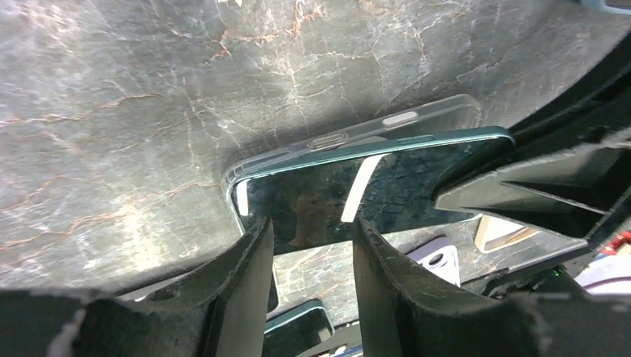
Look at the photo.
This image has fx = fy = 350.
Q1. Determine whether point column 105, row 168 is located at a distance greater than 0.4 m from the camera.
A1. No.

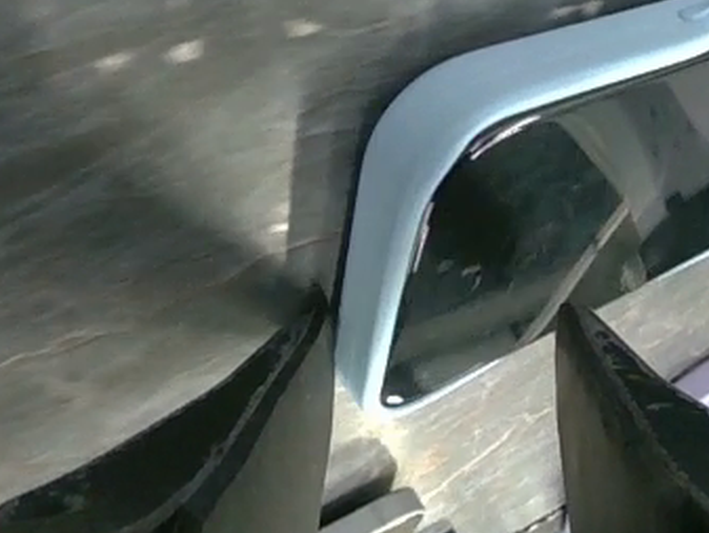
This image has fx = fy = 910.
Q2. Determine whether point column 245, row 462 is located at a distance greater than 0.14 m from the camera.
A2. No.

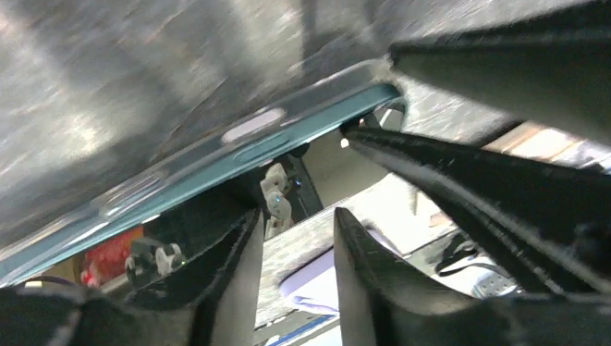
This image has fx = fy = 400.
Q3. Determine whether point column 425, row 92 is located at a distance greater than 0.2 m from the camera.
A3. No.

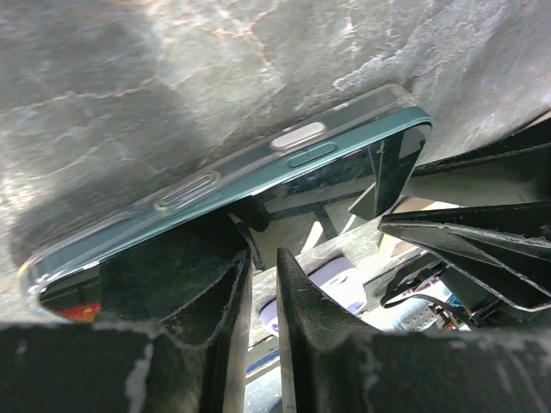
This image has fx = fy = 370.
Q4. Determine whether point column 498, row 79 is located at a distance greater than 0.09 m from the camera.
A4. Yes.

